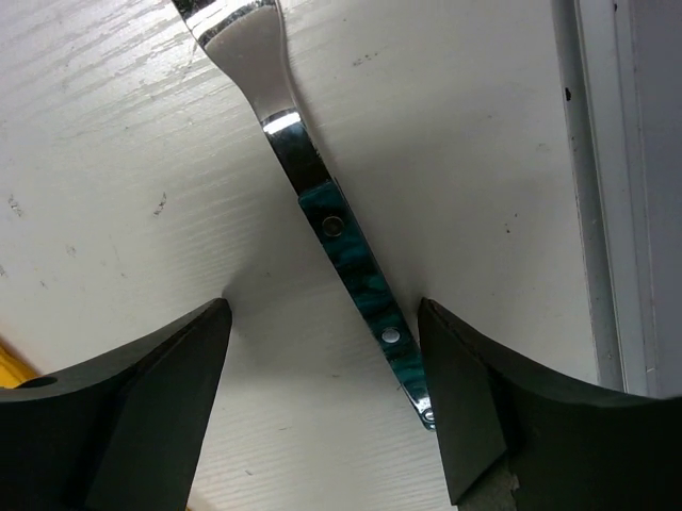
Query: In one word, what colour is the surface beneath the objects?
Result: White
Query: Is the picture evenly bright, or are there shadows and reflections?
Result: There are soft shadows on the surface and bright reflections on the metal.
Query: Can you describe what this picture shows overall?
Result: A metal utensil with a dark teal, riveted handle lies diagonally on a pale, scuffed surface. Two dark gripper fingers reach in from the bottom, on either side of the handle's lower end. A bit of something yellow shows at the left edge, and a light-coloured ledge or frame runs down the right side.
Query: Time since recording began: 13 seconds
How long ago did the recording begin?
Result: The recording began 13 seconds ago.
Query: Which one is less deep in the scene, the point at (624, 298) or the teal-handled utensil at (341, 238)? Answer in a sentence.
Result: I'd say the teal-handled utensil at (341, 238).
